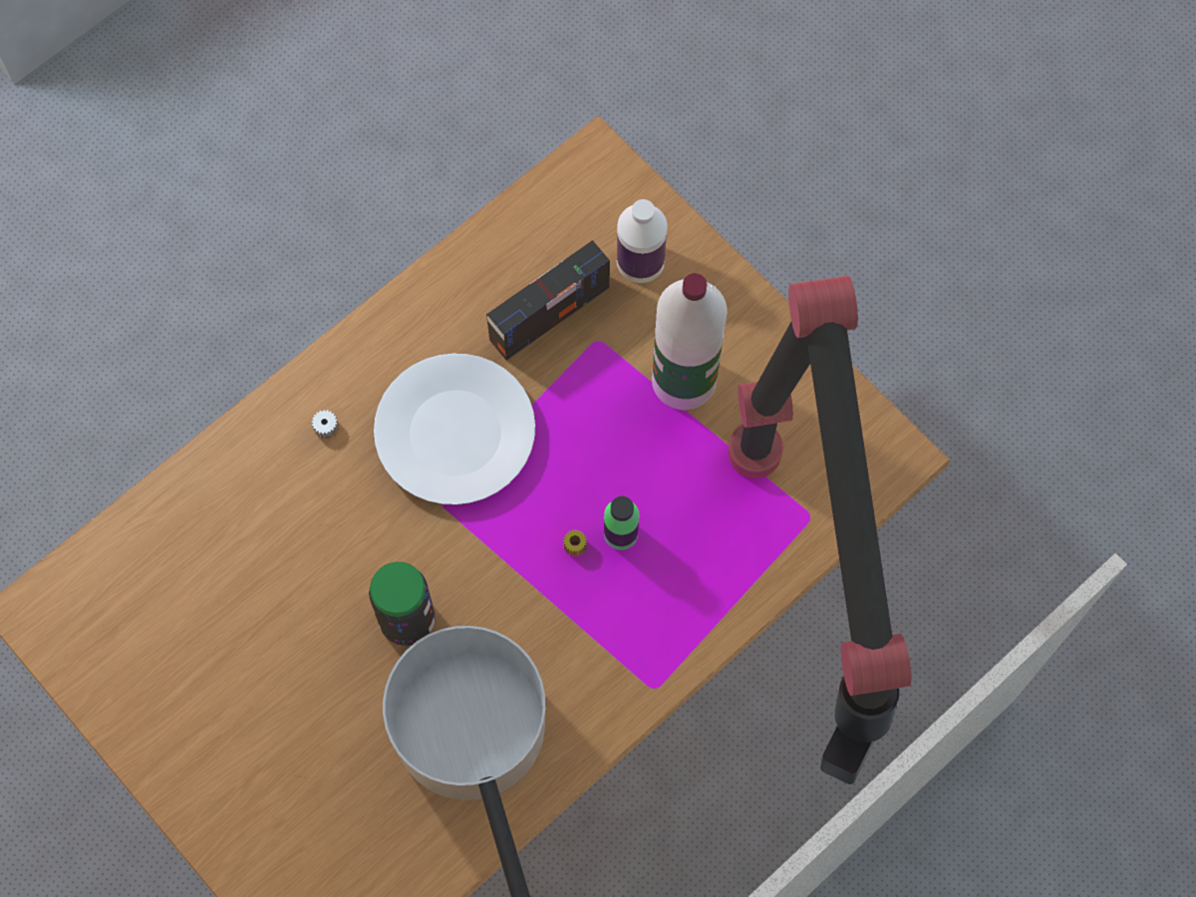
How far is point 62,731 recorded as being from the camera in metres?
3.269

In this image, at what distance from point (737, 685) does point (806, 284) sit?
132.6 cm

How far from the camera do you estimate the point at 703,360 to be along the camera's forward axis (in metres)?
2.657

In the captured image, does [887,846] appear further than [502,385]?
Yes

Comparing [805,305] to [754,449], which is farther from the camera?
[754,449]

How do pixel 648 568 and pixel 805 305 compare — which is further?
pixel 648 568

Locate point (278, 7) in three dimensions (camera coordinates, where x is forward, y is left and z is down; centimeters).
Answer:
(371.8, 57.0, -78.8)

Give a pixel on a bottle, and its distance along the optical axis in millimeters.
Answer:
(641, 242), 2769 millimeters

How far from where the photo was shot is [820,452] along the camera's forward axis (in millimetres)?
2793

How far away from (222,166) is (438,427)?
1027 millimetres

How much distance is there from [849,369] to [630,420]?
2.469 feet

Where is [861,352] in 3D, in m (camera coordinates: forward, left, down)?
(3.493, -0.442, -0.161)

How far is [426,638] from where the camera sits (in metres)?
2.585

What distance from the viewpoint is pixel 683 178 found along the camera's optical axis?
360.3cm

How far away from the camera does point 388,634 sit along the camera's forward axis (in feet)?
8.741

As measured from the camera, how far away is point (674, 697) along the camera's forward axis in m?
2.678

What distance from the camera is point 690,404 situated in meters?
2.794

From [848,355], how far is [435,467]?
0.844m
